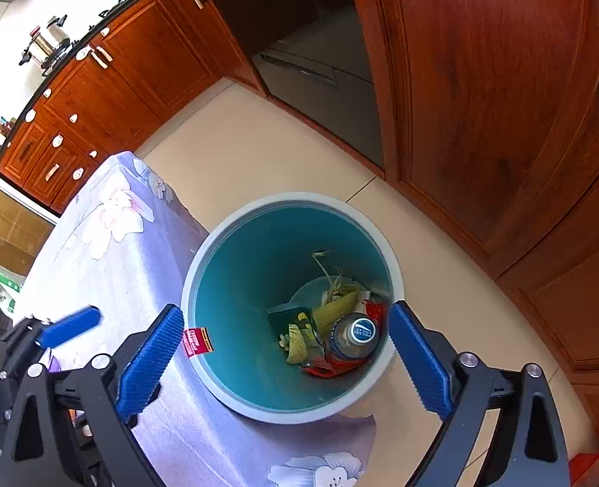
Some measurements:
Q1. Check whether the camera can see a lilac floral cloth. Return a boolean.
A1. True

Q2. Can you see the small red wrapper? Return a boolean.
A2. True

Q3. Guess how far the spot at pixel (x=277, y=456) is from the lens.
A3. 19.3 cm.

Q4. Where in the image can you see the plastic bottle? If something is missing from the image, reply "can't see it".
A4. (x=353, y=335)

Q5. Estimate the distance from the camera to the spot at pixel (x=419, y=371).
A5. 7.8 cm.

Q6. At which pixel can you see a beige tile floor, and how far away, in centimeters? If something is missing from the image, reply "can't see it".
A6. (x=268, y=150), 93.3 cm

